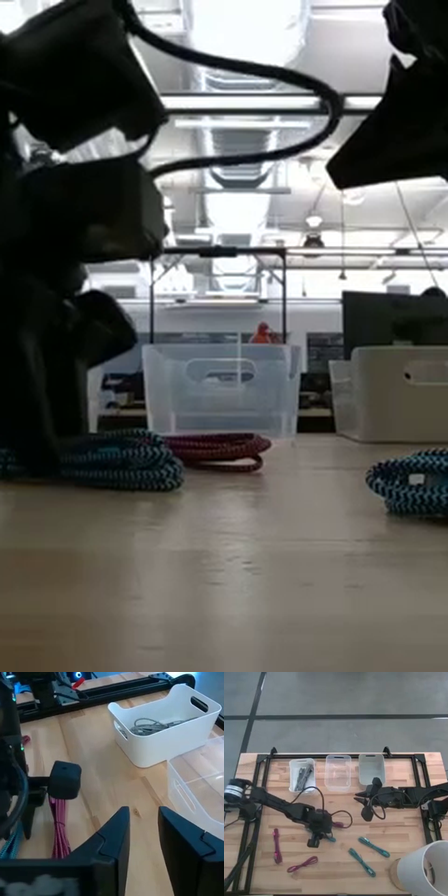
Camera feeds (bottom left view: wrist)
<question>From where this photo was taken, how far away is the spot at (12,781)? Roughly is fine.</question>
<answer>0.21 meters</answer>
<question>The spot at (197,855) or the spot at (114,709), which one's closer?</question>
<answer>the spot at (197,855)</answer>
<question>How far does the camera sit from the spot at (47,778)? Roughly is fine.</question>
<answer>0.27 meters</answer>
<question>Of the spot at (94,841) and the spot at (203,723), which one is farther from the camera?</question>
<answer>the spot at (203,723)</answer>
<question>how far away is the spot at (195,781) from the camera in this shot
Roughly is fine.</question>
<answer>0.35 meters</answer>
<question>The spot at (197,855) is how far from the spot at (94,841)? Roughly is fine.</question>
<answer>0.03 meters</answer>
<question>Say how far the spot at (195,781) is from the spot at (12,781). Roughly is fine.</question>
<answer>0.29 meters</answer>
